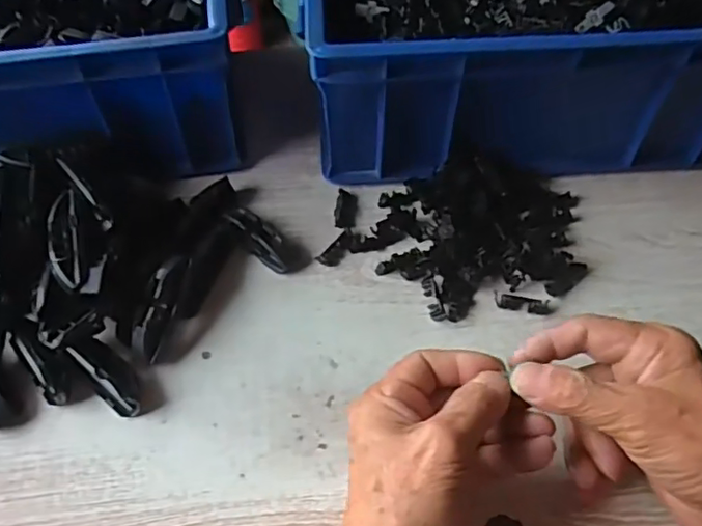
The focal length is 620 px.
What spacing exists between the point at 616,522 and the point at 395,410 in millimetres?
146

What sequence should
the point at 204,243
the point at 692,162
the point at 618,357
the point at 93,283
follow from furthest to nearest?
the point at 692,162, the point at 204,243, the point at 93,283, the point at 618,357

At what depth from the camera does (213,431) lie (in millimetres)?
372

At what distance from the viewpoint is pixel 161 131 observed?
1.464 feet

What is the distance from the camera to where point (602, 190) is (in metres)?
0.477

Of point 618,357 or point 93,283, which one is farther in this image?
point 93,283

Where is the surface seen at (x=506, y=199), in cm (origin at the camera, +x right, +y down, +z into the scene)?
(11.4, -4.7, 45.5)

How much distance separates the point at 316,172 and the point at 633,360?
27.7cm

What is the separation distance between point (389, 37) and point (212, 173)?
173 mm

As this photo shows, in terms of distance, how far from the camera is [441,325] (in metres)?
0.411

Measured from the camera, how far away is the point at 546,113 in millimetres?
438

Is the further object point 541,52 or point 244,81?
point 244,81

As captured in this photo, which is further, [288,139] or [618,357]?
[288,139]

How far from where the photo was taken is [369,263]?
1.451 ft

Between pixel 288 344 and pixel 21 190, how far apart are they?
0.201 metres

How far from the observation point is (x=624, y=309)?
16.72 inches

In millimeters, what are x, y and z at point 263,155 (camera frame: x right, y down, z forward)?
(-72, -89, 508)

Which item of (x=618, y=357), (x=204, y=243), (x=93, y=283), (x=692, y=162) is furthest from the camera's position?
(x=692, y=162)

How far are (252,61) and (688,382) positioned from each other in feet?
1.261

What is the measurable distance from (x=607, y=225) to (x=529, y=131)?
0.091 metres

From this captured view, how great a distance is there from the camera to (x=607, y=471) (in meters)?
0.323

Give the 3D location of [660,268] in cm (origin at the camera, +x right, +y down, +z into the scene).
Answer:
(21.8, 0.4, 43.8)

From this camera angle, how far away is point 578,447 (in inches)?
13.17
